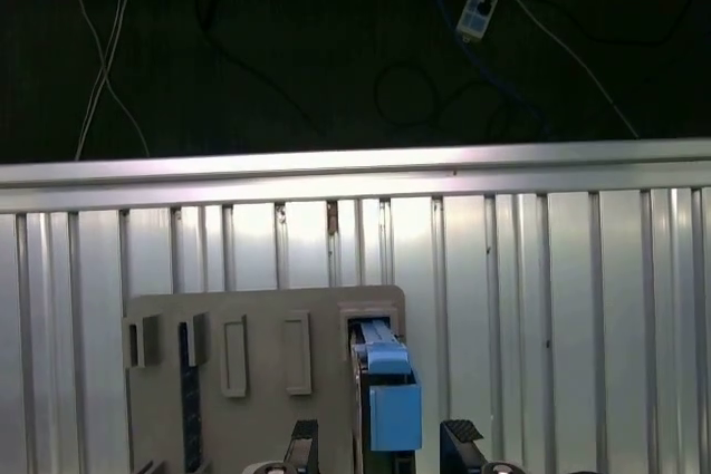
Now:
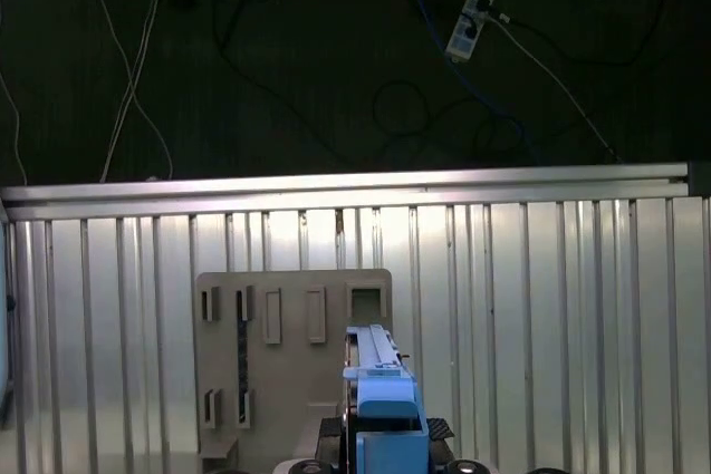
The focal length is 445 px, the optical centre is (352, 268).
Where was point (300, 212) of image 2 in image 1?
[277, 205]
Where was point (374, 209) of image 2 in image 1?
[382, 200]
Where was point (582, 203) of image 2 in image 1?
[676, 192]
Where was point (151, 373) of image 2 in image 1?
[67, 435]
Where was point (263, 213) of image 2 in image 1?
[225, 207]
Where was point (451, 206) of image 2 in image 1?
[491, 197]
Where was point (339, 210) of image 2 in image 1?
[333, 202]
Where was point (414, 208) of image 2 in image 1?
[439, 198]
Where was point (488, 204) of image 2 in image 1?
[543, 194]
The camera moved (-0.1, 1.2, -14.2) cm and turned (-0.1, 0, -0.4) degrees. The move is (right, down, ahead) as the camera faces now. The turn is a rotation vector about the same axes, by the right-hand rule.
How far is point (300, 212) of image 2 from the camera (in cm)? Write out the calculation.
Match in image 1: (277, 205)
Lens distortion: small
Without the rotation = (277, 205) rotated by (0.1, 0, 0.4) degrees = (277, 204)
Disparity in x = 277 - 300 = -23 px
Pixels from centre = 277 - 352 = -75 px
Depth = (focal length * move right - pixels from centre * move ahead) / disparity = (445 * (-0.1) - (-75) * (-14.2)) / (-23) = (-44.5 - 1065) / (-23) = -1109.5 / (-23) = 48.2 cm
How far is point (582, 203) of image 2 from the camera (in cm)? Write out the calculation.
Match in image 1: (676, 192)
Lens distortion: small
Without the rotation = (676, 192) rotated by (0.1, 0, 0.4) degrees = (677, 193)
Disparity in x = 677 - 582 = 95 px
Pixels from centre = 677 - 352 = 325 px
Depth = (focal length * move right - pixels from centre * move ahead) / disparity = (445 * (-0.1) - 325 * (-14.2)) / 95 = (-44.5 - (-4615)) / 95 = 4570.5 / 95 = 48.1 cm
